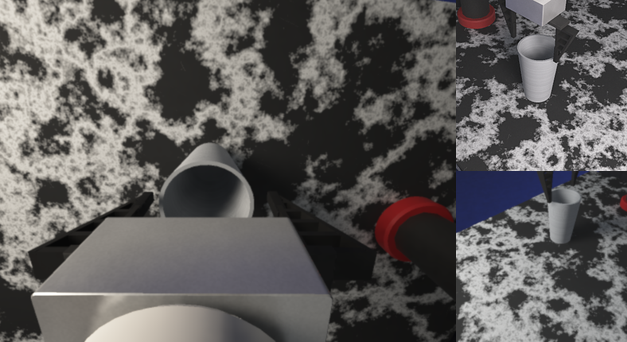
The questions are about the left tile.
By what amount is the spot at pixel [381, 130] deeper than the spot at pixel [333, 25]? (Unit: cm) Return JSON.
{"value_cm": 4.0}

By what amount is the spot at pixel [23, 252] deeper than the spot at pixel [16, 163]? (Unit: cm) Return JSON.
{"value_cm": 4.2}

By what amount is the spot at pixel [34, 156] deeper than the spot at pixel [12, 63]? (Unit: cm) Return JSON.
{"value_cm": 3.4}

